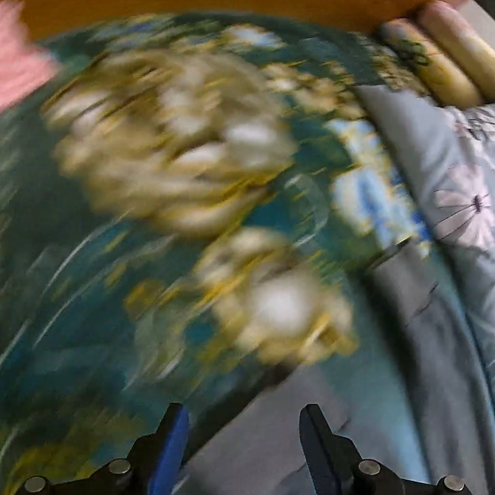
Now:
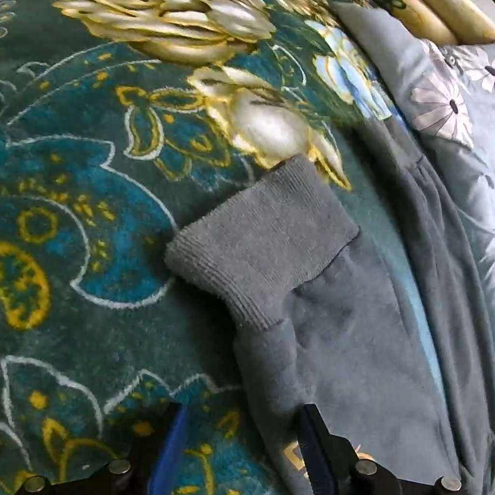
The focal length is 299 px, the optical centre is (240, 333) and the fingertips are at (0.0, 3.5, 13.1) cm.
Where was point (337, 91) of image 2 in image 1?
[355, 223]
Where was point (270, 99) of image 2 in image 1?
[284, 263]
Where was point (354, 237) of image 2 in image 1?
[346, 421]
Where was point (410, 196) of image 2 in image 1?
[415, 345]
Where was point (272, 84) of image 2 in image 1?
[288, 238]
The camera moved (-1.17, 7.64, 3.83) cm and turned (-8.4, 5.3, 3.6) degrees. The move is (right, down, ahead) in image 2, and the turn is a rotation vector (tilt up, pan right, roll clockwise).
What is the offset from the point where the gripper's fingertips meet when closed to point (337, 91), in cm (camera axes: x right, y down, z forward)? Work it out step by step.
Match in image 1: (355, 223)
Lens distortion: too large to triangulate
Depth ~ 18.5 cm
Right of the camera ~ 8.4 cm
Down from the camera ~ -21.0 cm
From the fingertips = (right, down, depth) - fingertips = (8.4, -21.0, 18.5) - (0.0, 3.5, 13.1) = (8.4, -24.5, 5.4) cm
If I closed now, would that point be between the fingertips? no
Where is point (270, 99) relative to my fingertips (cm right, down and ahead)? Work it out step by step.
Match in image 1: (284, 263)
Lens distortion: too large to triangulate
Depth ~ 14.4 cm
Right of the camera ~ 1.9 cm
Down from the camera ~ -14.7 cm
From the fingertips = (right, down, depth) - fingertips = (1.9, -14.7, 14.4) - (0.0, 3.5, 13.1) = (1.9, -18.2, 1.3) cm
If I closed now, would that point be between the fingertips? no
